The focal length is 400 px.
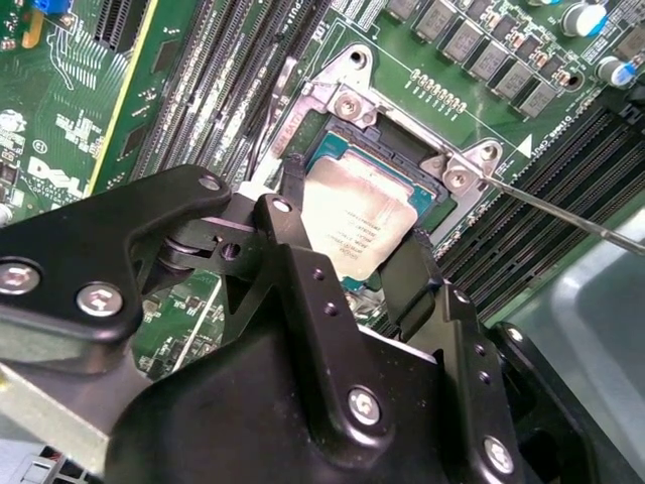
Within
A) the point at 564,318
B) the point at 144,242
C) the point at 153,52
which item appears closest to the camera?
the point at 144,242

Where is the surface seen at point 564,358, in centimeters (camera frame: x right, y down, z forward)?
(9.2, 4.5, 14.9)

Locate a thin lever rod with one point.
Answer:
(564, 212)

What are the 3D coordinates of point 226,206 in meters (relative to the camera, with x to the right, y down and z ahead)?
(-0.025, -0.009, 0.106)

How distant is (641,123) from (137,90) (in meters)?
0.15

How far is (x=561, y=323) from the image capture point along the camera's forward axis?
158mm

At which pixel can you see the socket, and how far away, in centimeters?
(377, 144), 13.8 centimeters

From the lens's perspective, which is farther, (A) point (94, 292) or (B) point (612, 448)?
(B) point (612, 448)

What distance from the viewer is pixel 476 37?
0.378 ft

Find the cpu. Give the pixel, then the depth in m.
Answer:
(355,207), 0.140 m

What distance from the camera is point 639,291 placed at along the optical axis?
140mm

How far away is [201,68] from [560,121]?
0.12 meters

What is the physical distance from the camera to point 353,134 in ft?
0.45

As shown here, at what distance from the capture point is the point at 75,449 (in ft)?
0.18

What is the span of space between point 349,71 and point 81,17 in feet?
0.28

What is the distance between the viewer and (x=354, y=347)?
7.1 cm

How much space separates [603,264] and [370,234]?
0.10 m

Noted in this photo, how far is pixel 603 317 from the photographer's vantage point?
0.15m

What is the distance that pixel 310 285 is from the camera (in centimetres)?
7.9

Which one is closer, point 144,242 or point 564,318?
point 144,242
